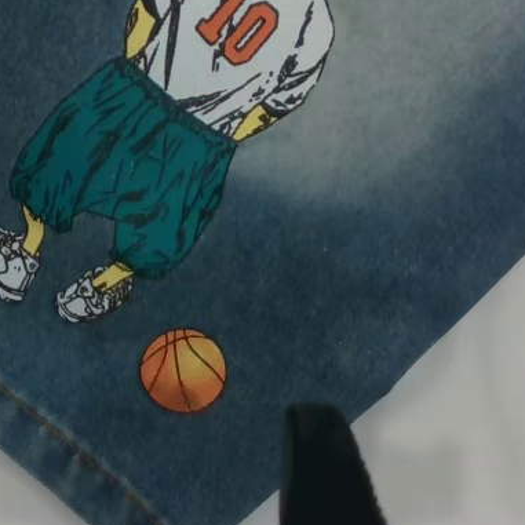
For the orange ball located at (182, 364), the width is 0.028 m.
